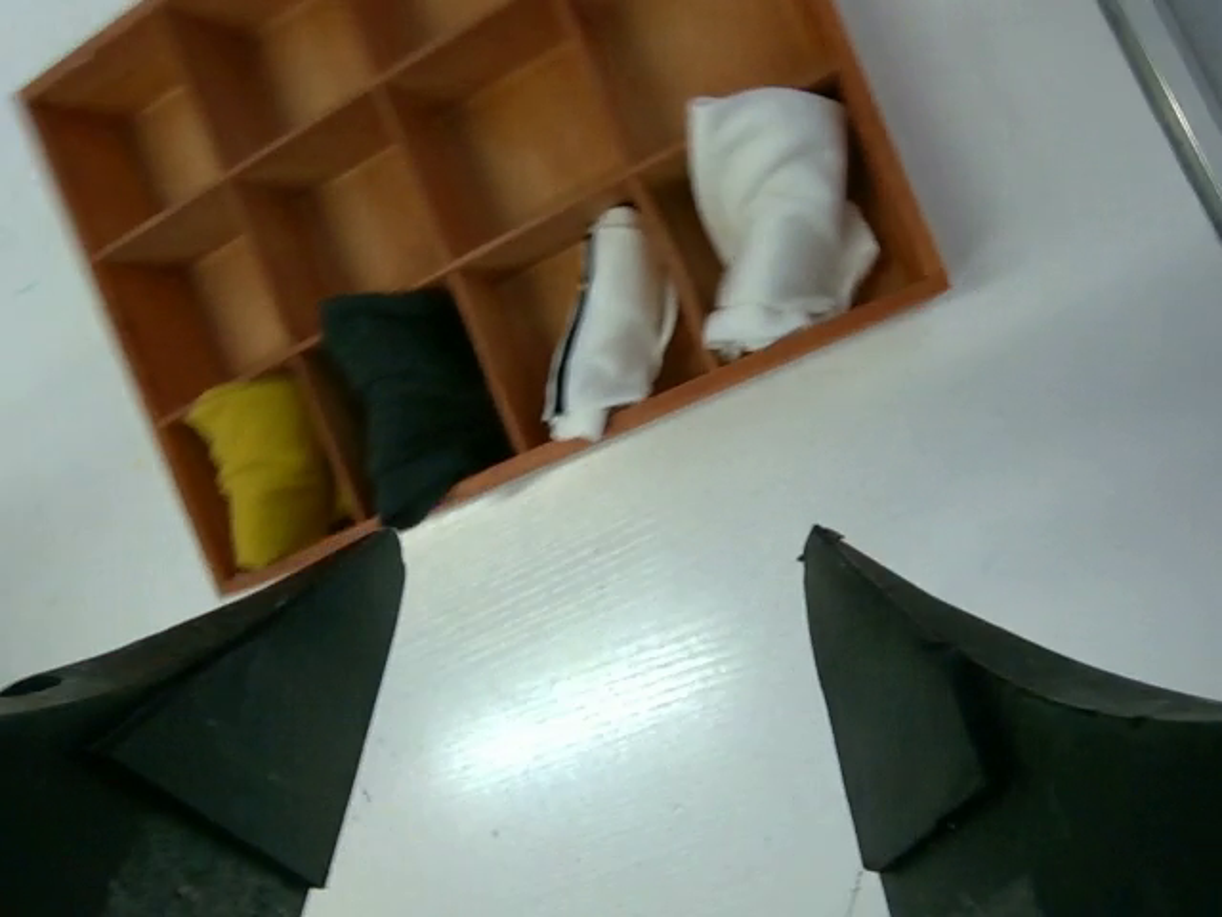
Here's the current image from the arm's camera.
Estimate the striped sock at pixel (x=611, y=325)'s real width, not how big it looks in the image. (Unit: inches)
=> 1.6 in or so.
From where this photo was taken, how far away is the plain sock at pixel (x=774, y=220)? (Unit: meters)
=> Somewhere near 0.276 m.
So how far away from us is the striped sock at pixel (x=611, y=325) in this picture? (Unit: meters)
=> Roughly 0.289 m.
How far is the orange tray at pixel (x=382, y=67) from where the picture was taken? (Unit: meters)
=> Estimated at 0.321 m.
